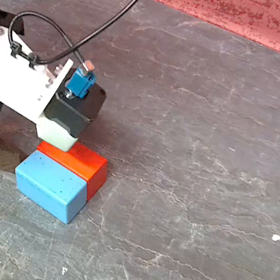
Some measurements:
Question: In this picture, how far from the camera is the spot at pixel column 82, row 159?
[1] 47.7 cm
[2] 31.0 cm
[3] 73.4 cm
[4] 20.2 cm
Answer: 2

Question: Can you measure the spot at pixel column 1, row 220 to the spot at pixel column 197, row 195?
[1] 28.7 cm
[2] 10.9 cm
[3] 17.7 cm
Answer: 3

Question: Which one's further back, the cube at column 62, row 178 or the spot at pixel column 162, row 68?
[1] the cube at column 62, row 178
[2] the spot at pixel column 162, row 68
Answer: 2

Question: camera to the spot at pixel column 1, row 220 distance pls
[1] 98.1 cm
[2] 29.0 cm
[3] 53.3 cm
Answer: 2

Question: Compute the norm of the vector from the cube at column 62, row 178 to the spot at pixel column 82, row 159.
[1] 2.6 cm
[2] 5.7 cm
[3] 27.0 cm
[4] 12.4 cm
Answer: 1

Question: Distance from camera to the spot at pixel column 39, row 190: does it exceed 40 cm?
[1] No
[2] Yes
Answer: 1

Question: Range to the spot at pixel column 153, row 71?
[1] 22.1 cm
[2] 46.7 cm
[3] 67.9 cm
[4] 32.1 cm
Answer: 2

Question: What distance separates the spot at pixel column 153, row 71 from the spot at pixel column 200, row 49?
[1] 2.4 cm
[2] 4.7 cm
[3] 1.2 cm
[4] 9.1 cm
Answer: 4

